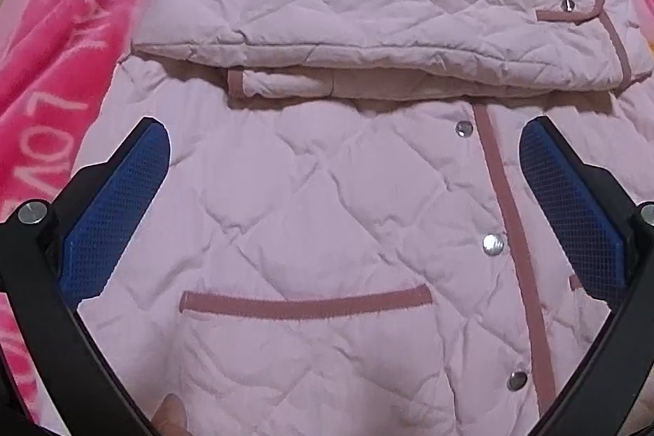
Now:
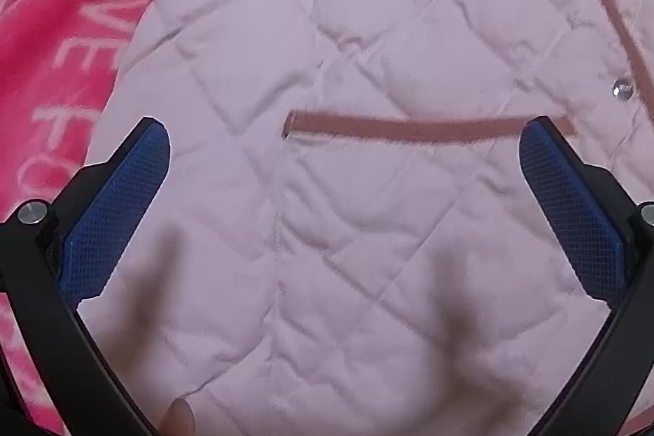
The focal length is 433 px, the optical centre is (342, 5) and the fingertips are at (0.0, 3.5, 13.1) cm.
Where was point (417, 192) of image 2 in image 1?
[281, 359]
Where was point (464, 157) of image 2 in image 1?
[322, 331]
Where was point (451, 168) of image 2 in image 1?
[310, 340]
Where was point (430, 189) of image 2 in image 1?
[291, 357]
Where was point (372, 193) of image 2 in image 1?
[247, 358]
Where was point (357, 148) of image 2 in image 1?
[236, 323]
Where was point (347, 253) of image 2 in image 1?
[232, 398]
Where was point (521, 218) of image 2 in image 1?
[368, 377]
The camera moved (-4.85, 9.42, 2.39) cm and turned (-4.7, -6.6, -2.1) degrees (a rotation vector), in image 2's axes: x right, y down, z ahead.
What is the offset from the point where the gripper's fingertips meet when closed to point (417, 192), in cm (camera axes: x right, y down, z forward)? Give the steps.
Same point in image 1: (281, 359)
Lens distortion: too large to triangulate
Depth by eye ≈ 16.3 cm
Right of the camera ≈ 3.1 cm
Down from the camera ≈ 7.6 cm
From the fingertips = (right, down, depth) − fingertips = (3.1, 7.6, 16.3) − (0.0, 3.5, 13.1) = (3.1, 4.1, 3.2) cm
Between the fingers? no
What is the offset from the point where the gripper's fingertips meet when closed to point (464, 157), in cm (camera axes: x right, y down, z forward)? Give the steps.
Same point in image 1: (322, 331)
Lens distortion: too large to triangulate
Depth by eye ≈ 17.5 cm
Right of the camera ≈ 5.3 cm
Down from the camera ≈ 6.6 cm
From the fingertips = (right, down, depth) − fingertips = (5.3, 6.6, 17.5) − (0.0, 3.5, 13.1) = (5.3, 3.1, 4.4) cm
Between the fingers? no
